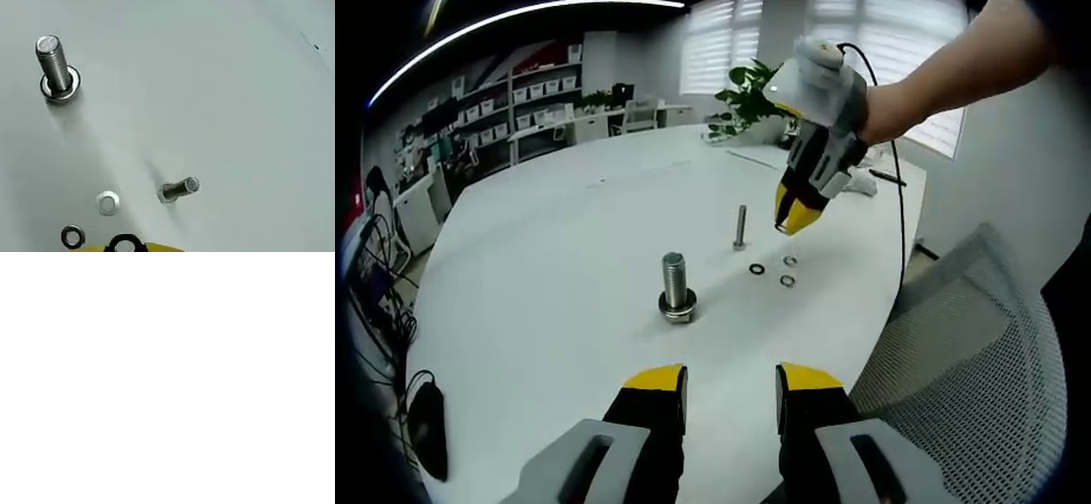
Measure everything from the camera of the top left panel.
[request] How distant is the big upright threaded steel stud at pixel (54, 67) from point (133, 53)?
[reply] 9.7 cm
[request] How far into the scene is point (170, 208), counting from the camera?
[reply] 17.7 cm
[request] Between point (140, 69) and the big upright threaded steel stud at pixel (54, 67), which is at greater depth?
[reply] point (140, 69)
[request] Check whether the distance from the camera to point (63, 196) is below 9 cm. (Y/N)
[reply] N
